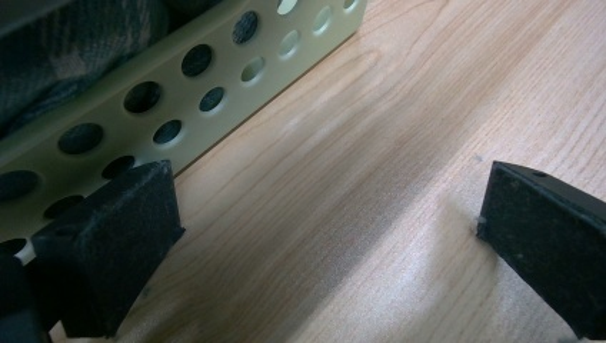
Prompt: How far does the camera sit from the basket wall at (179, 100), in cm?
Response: approximately 7.6 cm

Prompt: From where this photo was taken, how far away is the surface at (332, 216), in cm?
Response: approximately 9.7 cm

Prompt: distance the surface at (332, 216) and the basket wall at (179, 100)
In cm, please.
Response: approximately 5.5 cm

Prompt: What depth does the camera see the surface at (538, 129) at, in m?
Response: approximately 0.112 m

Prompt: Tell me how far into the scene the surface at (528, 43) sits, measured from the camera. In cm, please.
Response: approximately 12.9 cm

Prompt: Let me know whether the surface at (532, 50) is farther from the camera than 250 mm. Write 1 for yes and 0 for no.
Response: 0

